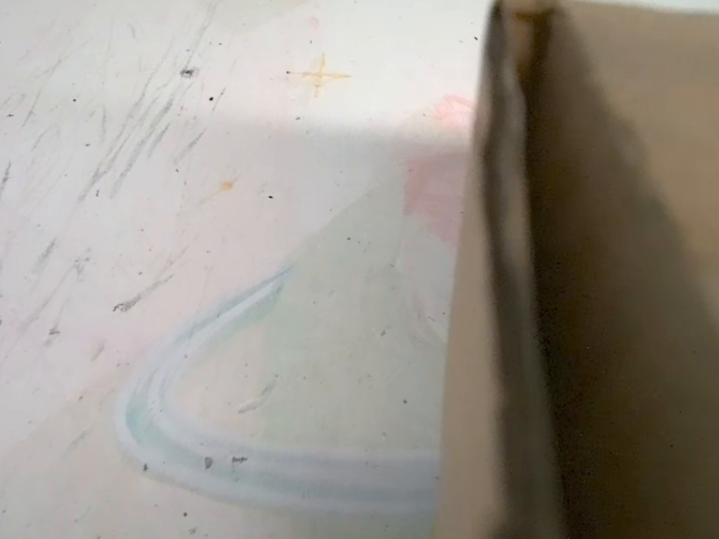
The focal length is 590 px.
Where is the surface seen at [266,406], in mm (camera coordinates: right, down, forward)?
(-29, 42, 202)

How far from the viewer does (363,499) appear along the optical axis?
183 millimetres

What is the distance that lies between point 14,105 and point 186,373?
0.160m

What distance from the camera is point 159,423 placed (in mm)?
202

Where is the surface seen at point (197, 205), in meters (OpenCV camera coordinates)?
(-0.063, -0.024, 0.252)

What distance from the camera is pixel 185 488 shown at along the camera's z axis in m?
0.190

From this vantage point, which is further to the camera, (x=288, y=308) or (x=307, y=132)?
(x=307, y=132)

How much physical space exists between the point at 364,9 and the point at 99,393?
221 millimetres

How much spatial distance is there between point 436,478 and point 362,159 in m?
0.133

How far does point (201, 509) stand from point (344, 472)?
0.140ft

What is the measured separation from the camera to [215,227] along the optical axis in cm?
24.5

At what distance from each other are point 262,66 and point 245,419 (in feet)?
0.559

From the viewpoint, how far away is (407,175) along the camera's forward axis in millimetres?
255

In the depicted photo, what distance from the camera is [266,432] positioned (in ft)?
0.647

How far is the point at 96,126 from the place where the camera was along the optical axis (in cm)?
28.0

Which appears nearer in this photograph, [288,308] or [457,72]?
[288,308]

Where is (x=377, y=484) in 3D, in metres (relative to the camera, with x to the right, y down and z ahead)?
(0.007, 0.062, 0.185)

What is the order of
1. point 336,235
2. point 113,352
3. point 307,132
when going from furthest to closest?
point 307,132 → point 336,235 → point 113,352

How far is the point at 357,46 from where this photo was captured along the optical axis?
30.5 centimetres

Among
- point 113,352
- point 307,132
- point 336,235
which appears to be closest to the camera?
point 113,352

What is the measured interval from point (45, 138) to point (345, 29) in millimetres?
147

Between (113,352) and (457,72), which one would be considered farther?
(457,72)

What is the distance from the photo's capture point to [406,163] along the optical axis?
260mm
